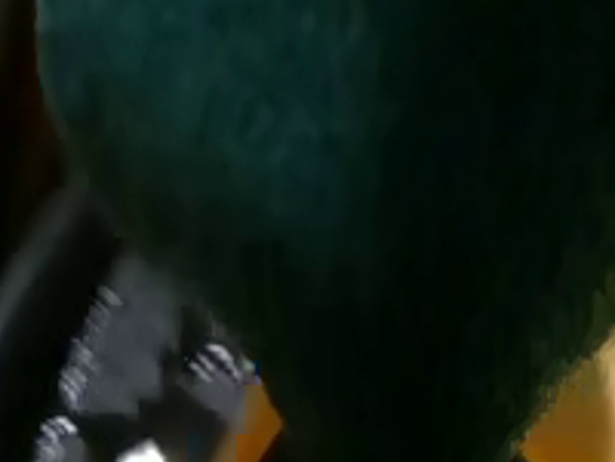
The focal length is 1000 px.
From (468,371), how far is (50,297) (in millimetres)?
142

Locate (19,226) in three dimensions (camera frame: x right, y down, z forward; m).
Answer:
(-0.058, -0.002, 0.211)

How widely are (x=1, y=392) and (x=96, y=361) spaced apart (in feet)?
0.061

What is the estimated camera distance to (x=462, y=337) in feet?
0.223

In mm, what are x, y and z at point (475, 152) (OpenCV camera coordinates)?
(11, -5, 62)

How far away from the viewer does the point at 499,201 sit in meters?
0.064

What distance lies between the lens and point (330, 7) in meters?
0.062

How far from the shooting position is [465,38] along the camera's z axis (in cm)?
6.1

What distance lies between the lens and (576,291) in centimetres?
6.7

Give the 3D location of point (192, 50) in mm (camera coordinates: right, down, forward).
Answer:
(-8, -12, 66)

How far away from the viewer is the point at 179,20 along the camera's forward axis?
6.7cm

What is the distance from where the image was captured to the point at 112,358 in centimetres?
20.8

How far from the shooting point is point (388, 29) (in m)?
0.061

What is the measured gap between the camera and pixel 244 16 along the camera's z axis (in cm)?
6.4
